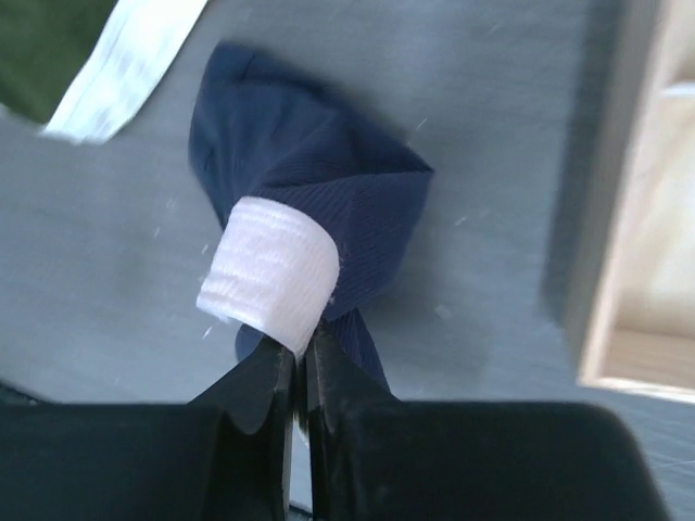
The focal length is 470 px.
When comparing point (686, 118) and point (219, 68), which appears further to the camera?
point (219, 68)

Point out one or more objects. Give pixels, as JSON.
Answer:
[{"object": "navy underwear", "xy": [310, 163]}]

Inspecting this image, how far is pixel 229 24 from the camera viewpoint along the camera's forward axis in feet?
0.77

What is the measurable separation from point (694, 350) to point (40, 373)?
426 mm

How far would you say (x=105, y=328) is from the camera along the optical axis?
0.32 meters

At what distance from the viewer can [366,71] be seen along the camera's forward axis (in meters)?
0.23

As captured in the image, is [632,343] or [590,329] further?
[632,343]

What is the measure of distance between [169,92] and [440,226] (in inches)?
6.45

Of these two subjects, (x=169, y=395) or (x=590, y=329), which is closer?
(x=590, y=329)

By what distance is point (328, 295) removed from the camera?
12.5 centimetres

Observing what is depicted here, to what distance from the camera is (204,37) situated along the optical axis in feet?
0.78

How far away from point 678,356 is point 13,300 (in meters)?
0.42

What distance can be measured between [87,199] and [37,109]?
0.234 feet

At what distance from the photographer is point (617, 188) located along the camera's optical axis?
0.580ft

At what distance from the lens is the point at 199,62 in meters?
0.24

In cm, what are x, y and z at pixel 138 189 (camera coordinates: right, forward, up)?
(-12.8, 27.8, 4.4)

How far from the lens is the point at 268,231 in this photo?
11.7 centimetres

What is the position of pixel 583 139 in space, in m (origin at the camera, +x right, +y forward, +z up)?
(0.103, 0.214, 0.053)
